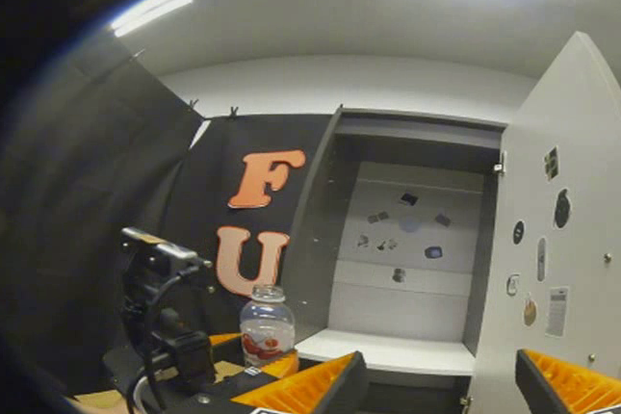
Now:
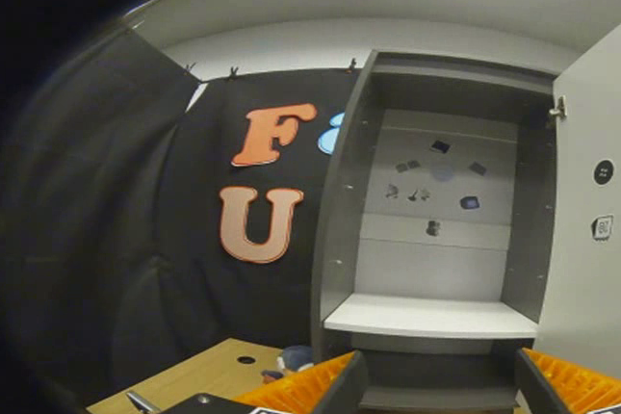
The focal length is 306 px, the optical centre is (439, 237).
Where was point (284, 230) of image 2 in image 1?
[272, 270]
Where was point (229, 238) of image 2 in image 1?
[224, 273]
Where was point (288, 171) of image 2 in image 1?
[277, 216]
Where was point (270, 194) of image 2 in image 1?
[260, 235]
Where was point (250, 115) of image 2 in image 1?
[247, 158]
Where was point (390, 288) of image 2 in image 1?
[359, 326]
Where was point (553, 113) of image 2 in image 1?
[496, 169]
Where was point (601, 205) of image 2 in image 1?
[514, 263]
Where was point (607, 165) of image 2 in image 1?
[520, 225]
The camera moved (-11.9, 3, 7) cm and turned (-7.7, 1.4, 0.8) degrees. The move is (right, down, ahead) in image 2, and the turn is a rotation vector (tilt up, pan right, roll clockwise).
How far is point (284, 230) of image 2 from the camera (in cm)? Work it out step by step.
Match in image 1: (272, 270)
Lens distortion: too large to triangulate
Depth by eye ≈ 89.3 cm
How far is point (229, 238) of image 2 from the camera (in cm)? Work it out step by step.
Match in image 1: (224, 273)
Lens distortion: too large to triangulate
Depth by eye ≈ 85.5 cm
